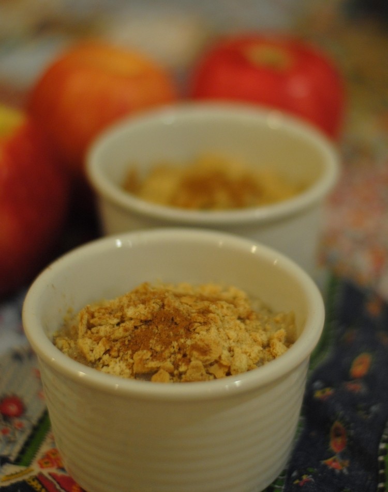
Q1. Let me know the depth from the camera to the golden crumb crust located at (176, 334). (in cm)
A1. 25.4 centimeters

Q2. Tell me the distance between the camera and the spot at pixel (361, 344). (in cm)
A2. 30.2 centimeters

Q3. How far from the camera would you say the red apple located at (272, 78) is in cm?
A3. 39.5 centimeters

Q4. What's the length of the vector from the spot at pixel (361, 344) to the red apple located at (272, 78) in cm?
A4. 14.9 centimeters

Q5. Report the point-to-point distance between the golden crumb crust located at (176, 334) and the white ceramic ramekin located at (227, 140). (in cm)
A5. 13.1 centimeters

